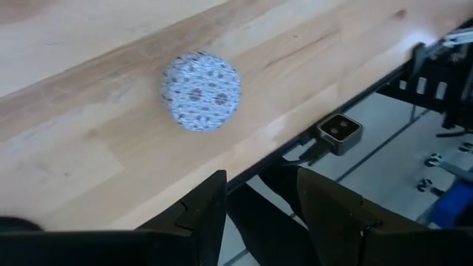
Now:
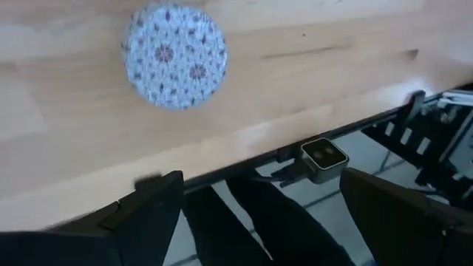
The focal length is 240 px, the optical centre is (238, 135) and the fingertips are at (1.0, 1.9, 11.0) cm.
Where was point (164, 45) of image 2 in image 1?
[194, 89]
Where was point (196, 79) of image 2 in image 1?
[221, 104]
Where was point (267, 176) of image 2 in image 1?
[295, 160]
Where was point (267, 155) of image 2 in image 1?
[290, 143]
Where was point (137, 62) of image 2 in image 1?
[179, 107]
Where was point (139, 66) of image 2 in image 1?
[180, 109]
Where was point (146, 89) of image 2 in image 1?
[189, 123]
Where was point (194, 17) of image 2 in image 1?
[209, 63]
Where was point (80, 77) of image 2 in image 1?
[137, 126]
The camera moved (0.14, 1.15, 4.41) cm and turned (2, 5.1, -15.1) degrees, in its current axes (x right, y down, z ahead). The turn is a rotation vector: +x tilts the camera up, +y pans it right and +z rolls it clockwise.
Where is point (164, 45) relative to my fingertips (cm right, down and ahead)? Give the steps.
In image 1: (194, 89)
Lens distortion: small
Corrected for the turn = (194, 89) rotated by (-2, -5.1, 15.1) degrees = (185, 84)
Disparity in y = 84 - 45 = 39 px
Pixels from centre = 84 - 135 = -51 px
Depth = (focal length × move down - pixels from centre × move ahead) / disparity = (240 × 1.15 - (-51) × 4.41) / 39 = (276 - (-224.91)) / 39 = 500.91 / 39 = 12.8 cm
Right of the camera = (x - centre x) × depth / focal length = (164 - 238) × 12.8 / 240 = -3.9 cm
Down from the camera = (y - centre y) × depth / focal length = (45 - 135) × 12.8 / 240 = -4.8 cm
From the fingertips = (right, down, depth) - fingertips = (-3.9, -4.8, 12.8) - (1.0, 1.9, 11.0) = (-4.9, -6.7, 1.8) cm
If I closed now, would that point be between the fingertips? no
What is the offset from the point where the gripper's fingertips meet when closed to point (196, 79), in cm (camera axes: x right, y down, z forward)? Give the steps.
In image 1: (221, 104)
Lens distortion: small
Corrected for the turn = (221, 104) rotated by (-2, -5.1, 15.1) degrees = (207, 106)
Disparity in y = 106 - 79 = 27 px
Pixels from centre = 106 - 135 = -29 px
Depth = (focal length × move down - pixels from centre × move ahead) / disparity = (240 × 1.15 - (-29) × 4.41) / 27 = (276 - (-127.89)) / 27 = 403.89 / 27 = 15.0 cm
Right of the camera = (x - centre x) × depth / focal length = (196 - 238) × 15.0 / 240 = -2.6 cm
Down from the camera = (y - centre y) × depth / focal length = (79 - 135) × 15.0 / 240 = -3.5 cm
From the fingertips = (right, down, depth) - fingertips = (-2.6, -3.5, 15.0) - (1.0, 1.9, 11.0) = (-3.6, -5.4, 4.0) cm
If I closed now, would that point be between the fingertips? no
